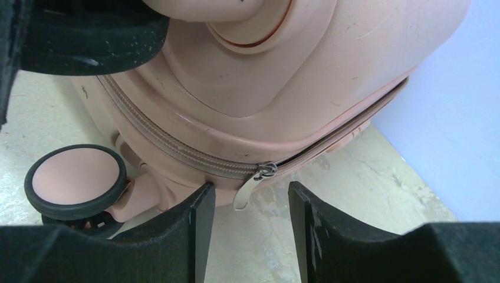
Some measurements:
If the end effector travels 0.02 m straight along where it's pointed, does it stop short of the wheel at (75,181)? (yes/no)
No.
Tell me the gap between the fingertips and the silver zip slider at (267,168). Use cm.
1.8
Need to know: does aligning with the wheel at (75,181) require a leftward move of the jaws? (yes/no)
Yes.
